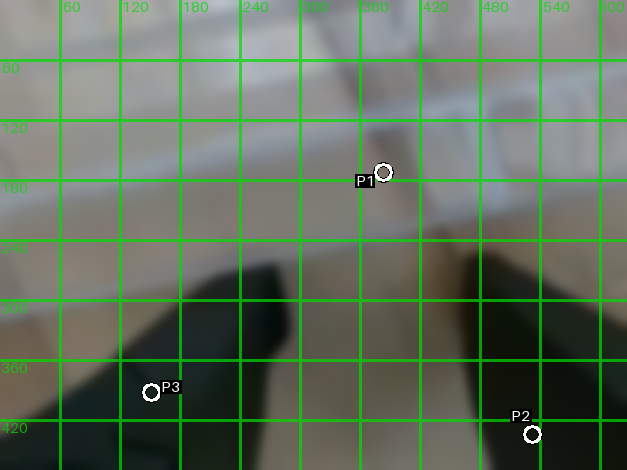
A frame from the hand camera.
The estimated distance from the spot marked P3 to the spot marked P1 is 5 centimetres.
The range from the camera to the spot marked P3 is 7 centimetres.
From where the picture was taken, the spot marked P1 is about 11 centimetres away.
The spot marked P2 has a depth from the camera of 9 centimetres.
